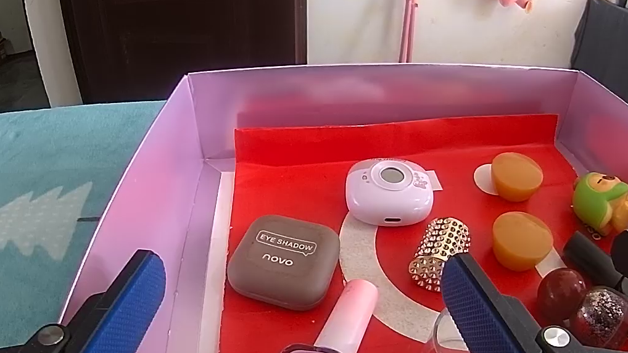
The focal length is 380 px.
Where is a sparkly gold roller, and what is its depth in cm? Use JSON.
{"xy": [446, 236], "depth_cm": 17.3}
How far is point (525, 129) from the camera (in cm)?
25.9
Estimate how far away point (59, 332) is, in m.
0.067
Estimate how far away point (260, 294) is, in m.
0.165
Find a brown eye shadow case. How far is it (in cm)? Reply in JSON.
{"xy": [285, 260], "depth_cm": 17.1}
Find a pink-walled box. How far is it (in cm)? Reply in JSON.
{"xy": [172, 199], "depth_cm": 19.6}
